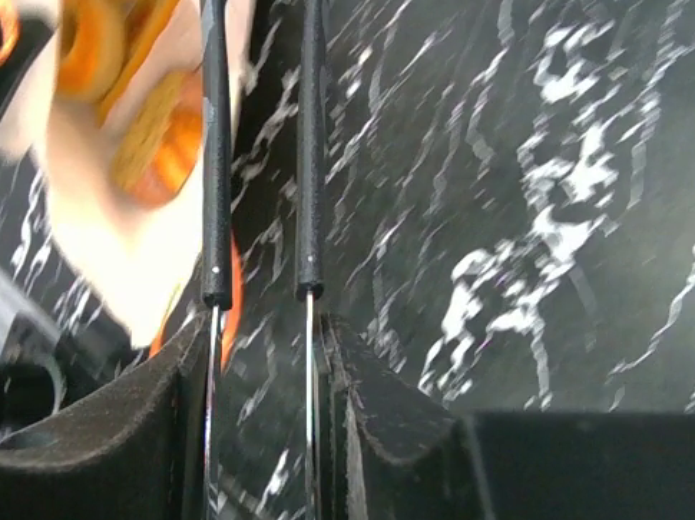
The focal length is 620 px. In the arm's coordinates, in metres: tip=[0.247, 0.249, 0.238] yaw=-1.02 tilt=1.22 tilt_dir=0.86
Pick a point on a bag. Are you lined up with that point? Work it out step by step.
Bag: at (106, 211)
Going straight down, the gripper lands at: (543, 362)
Gap right in the image ≈ -0.241 m
Gap up in the image ≈ 0.102 m
Image right, in the arm's axes = (cos(yaw), sin(yaw)) = (cos(-1.02), sin(-1.02)) = (0.523, -0.852)
Image up, in the arm's axes = (-sin(yaw), cos(yaw)) = (0.852, 0.523)
Move = gap right × image right + gap up × image up = -0.241 × (0.523, -0.852) + 0.102 × (0.852, 0.523) = (-0.039, 0.259) m
Target = tip + move = (0.247, 0.249) + (-0.039, 0.259) = (0.208, 0.508) m
Distance to move = √((-0.039)² + 0.259²) = 0.262 m
Lined up (within 0.02 m)? 0.262 ≥ 0.02, so no
